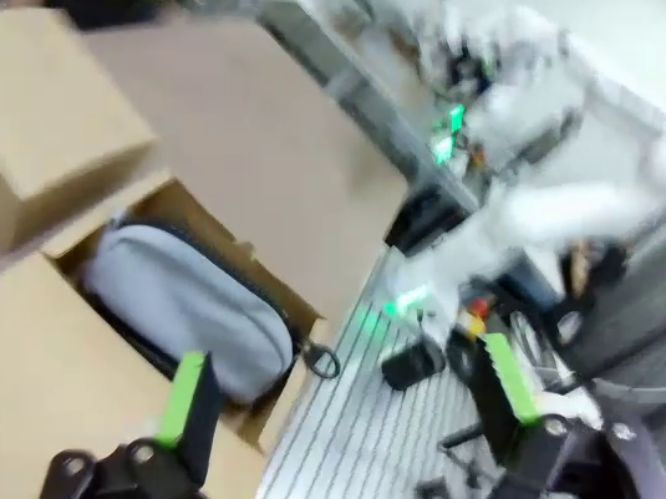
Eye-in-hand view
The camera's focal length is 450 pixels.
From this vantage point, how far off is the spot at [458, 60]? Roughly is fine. 78 centimeters
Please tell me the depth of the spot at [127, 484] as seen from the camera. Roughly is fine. 9 centimeters
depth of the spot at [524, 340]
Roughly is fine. 115 centimeters
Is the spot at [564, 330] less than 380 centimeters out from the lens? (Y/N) Y
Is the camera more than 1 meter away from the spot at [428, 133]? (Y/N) Y
